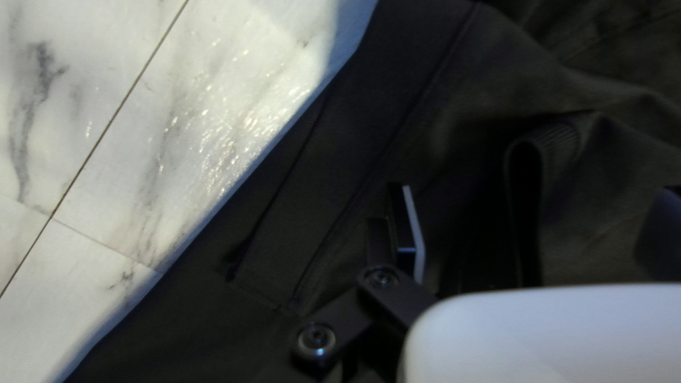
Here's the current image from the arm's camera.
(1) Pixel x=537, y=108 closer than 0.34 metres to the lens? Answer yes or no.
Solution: yes
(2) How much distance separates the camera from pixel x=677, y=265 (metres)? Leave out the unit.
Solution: 0.126
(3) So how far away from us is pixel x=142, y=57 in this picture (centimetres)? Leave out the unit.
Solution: 15.7
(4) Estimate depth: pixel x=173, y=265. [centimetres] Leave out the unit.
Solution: 19.1
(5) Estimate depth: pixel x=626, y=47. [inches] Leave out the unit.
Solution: 6.2
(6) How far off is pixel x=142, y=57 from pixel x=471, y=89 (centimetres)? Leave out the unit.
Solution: 12.1
